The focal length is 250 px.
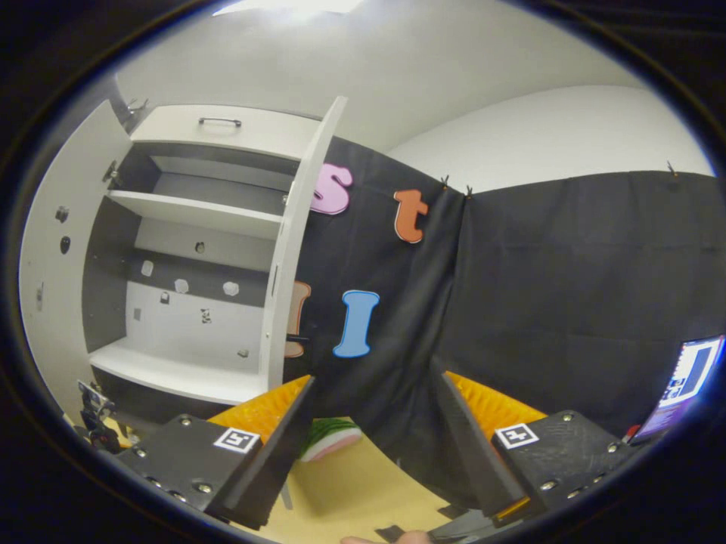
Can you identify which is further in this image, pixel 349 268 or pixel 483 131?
pixel 483 131

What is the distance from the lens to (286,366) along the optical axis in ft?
2.76

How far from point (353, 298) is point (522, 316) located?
0.69m

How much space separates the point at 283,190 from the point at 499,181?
3.849ft

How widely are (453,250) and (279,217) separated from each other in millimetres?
937

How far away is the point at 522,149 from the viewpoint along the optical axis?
1050 millimetres

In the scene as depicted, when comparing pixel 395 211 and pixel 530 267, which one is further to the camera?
pixel 395 211

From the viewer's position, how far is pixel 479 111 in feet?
4.68

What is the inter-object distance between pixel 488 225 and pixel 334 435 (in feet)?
3.96

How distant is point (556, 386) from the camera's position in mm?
574

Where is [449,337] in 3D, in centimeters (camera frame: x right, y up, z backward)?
(40.8, -35.1, -105.9)

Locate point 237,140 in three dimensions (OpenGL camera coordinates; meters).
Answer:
(-0.287, 0.337, -0.420)

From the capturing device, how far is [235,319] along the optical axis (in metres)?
0.68

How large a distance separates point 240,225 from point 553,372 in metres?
1.13

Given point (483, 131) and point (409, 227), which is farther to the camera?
point (483, 131)

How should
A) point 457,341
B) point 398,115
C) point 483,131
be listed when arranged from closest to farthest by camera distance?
point 457,341 < point 483,131 < point 398,115

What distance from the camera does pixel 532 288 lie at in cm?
79.4

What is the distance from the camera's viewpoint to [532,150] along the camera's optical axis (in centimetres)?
98.7

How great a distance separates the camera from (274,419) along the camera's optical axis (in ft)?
0.30

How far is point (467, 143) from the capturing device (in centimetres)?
146.3

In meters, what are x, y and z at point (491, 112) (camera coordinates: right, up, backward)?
(0.973, 1.434, -1.311)

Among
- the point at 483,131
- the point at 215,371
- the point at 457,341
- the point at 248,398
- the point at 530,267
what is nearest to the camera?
the point at 248,398

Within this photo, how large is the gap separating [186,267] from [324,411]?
2.829ft
